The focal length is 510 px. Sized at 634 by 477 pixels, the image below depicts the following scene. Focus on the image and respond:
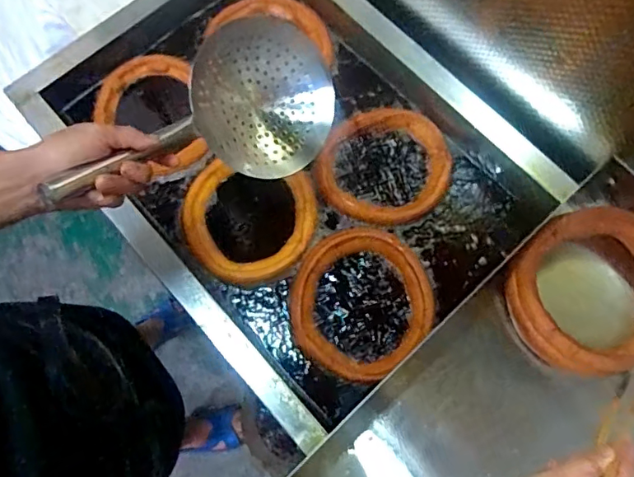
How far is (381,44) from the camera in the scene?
0.958m

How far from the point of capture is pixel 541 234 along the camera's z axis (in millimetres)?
694

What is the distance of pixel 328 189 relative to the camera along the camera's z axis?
2.904 feet

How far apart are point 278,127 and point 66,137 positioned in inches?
12.03

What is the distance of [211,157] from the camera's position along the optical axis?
0.908 meters

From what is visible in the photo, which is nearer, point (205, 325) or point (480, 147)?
point (205, 325)

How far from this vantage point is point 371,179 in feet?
3.001

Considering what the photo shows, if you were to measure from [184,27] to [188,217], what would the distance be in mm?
419

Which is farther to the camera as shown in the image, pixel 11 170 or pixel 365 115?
pixel 365 115

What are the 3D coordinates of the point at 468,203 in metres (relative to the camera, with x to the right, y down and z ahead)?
(0.263, -0.060, 0.892)

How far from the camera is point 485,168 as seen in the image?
0.909 metres

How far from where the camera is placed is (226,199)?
0.896 meters

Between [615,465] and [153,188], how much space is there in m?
0.762

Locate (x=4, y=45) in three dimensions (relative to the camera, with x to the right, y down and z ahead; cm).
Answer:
(-75.2, -46.4, 124.4)

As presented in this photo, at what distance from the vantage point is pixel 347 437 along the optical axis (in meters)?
0.692

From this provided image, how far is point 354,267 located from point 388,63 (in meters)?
0.394

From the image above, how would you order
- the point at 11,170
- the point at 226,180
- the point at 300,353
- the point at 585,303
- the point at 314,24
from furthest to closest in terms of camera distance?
the point at 314,24, the point at 226,180, the point at 300,353, the point at 585,303, the point at 11,170

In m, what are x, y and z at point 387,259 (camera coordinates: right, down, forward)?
(0.118, 0.036, 0.858)

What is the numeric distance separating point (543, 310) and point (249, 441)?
41.35 inches

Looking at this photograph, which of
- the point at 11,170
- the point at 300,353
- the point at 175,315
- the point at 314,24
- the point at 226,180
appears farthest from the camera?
the point at 175,315

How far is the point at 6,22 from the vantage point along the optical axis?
47.63 inches

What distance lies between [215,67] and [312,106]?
14.2 cm

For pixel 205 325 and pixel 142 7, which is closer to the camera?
pixel 205 325
